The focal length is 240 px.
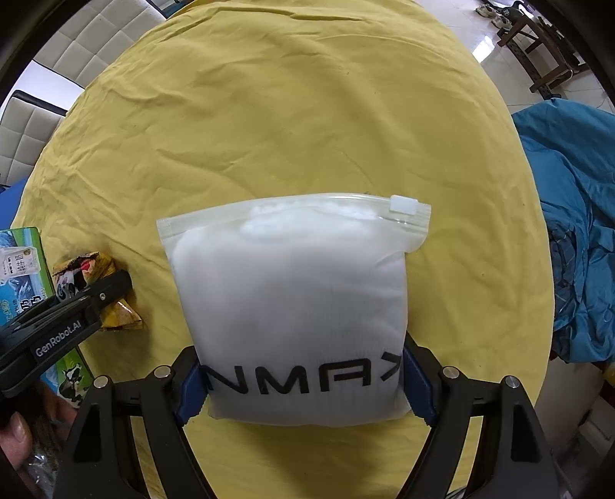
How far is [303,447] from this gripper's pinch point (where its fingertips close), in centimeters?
10.5

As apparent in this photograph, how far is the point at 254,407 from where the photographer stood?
0.082 metres

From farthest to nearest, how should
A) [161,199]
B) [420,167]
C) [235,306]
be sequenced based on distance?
[161,199] > [420,167] > [235,306]

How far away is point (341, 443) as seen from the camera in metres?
0.133

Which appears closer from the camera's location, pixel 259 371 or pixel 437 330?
pixel 259 371

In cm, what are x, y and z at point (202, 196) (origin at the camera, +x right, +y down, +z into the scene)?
(-5.7, -3.5, 11.9)

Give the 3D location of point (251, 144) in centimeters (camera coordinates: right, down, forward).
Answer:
(-2.8, -6.1, 11.1)

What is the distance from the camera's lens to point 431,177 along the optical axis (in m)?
0.101

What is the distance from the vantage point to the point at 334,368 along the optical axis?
0.080 m

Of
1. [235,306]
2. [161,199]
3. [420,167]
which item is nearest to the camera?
[235,306]

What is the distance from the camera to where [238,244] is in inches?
3.07

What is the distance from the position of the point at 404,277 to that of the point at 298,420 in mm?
73

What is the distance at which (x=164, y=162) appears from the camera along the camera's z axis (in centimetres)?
11.8

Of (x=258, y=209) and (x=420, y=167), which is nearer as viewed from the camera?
(x=258, y=209)

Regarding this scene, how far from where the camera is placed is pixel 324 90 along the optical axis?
100 mm

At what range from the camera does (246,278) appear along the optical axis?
7.8cm

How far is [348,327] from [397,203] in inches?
2.08

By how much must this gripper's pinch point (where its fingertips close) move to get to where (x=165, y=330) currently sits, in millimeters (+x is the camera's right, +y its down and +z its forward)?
(-97, 11, 7)

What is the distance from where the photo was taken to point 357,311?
0.258ft

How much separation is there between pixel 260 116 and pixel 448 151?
0.331ft

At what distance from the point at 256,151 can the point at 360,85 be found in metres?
0.066

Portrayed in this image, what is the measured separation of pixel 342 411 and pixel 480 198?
0.125 meters

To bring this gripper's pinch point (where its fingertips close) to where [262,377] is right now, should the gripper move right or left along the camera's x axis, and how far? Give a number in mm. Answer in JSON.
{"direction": "left", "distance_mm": 18}

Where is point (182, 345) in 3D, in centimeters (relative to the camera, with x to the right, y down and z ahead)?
(-8.3, 5.7, 13.6)

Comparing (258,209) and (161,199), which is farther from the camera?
(161,199)

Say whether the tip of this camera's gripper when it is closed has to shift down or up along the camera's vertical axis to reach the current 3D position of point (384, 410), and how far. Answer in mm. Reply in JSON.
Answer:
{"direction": "down", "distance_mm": 29}

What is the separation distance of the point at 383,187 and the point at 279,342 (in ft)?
0.272
